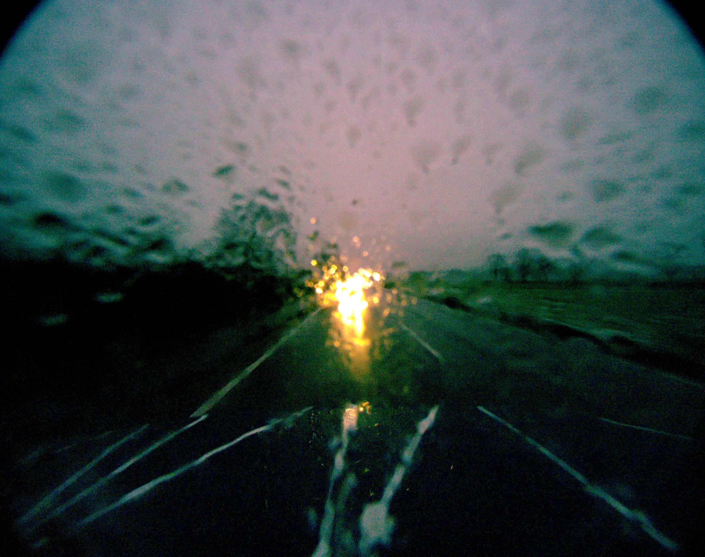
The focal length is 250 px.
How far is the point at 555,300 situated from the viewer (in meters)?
26.5

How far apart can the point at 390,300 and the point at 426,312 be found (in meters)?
6.22

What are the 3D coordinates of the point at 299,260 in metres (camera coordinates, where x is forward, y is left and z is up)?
(26.01, 5.68, 2.12)

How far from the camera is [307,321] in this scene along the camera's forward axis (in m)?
10.0

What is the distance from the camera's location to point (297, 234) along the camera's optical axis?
24952 mm

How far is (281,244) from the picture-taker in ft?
85.2

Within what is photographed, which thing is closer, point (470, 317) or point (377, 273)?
point (377, 273)

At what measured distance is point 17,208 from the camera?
20.1 meters

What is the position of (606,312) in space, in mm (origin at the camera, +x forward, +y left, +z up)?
(17668, -18003, -2220)

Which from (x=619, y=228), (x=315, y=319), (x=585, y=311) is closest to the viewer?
(x=619, y=228)

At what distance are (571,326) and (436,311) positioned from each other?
6.74 m

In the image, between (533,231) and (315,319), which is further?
(315,319)

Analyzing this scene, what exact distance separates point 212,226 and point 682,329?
1280 inches

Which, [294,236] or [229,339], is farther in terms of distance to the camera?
[294,236]

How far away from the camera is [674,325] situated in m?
12.9

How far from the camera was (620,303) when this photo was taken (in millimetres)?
22566

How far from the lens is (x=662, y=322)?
13821 mm

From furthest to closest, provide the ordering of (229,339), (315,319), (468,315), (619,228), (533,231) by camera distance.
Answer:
(468,315) > (315,319) > (229,339) > (533,231) > (619,228)

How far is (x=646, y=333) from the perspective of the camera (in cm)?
1113

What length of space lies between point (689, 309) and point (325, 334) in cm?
2825

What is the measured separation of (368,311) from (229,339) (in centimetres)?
643

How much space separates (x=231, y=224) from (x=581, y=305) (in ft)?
109

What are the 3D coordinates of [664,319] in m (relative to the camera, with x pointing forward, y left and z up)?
(14.56, -18.23, -2.27)
